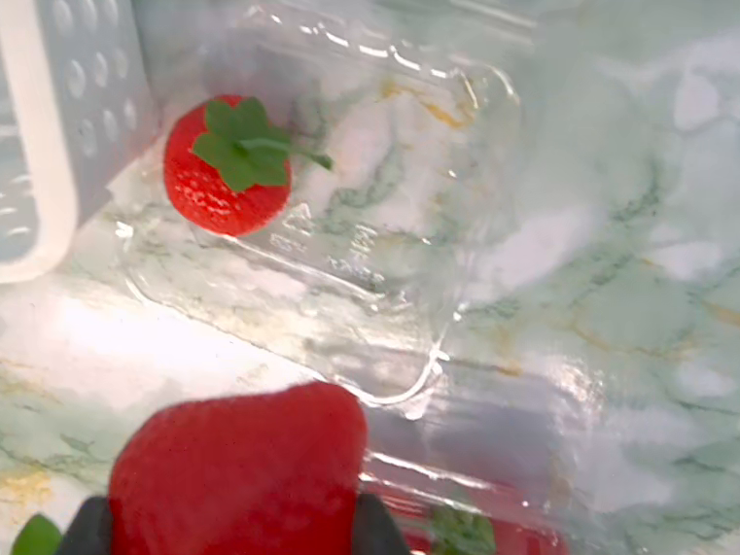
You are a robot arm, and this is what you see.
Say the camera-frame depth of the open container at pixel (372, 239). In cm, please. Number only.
22.0
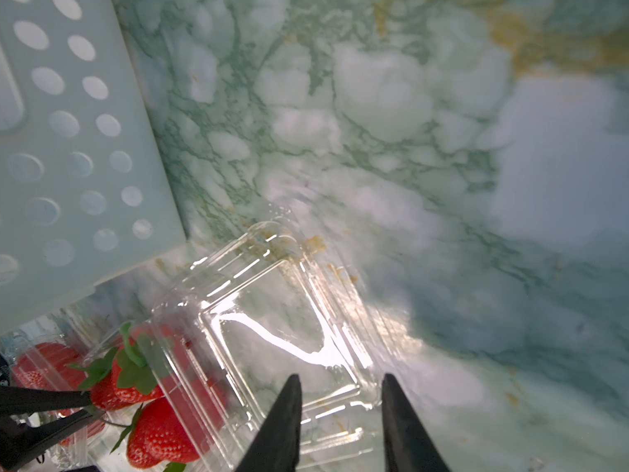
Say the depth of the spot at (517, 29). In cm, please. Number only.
6.8
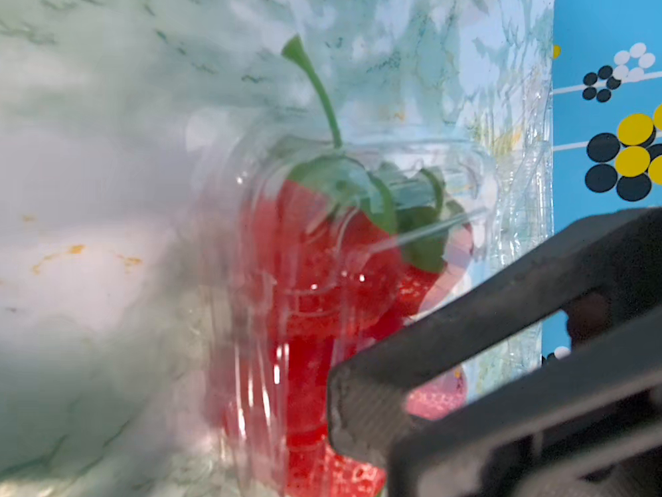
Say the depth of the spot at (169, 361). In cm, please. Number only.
9.9
